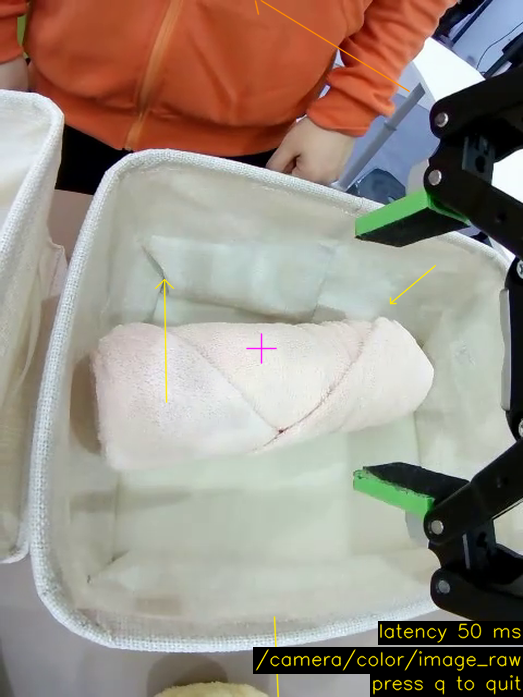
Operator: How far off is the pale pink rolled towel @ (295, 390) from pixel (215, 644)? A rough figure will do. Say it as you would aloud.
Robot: thirteen centimetres
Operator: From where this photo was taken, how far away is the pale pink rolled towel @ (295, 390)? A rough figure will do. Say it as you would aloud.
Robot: twenty-one centimetres
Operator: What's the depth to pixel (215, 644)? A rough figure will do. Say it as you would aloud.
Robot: eleven centimetres
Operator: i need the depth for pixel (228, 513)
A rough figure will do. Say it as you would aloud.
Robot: twenty-four centimetres
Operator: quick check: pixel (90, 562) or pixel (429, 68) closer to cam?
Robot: pixel (90, 562)
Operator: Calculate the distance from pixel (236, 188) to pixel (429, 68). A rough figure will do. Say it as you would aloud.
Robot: ninety-eight centimetres
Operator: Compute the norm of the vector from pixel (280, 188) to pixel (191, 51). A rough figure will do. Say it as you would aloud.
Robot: twenty-two centimetres
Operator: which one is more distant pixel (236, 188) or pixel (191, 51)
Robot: pixel (191, 51)
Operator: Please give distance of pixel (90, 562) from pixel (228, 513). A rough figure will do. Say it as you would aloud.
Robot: ten centimetres
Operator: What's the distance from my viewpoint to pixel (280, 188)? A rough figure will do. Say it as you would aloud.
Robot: twenty-one centimetres
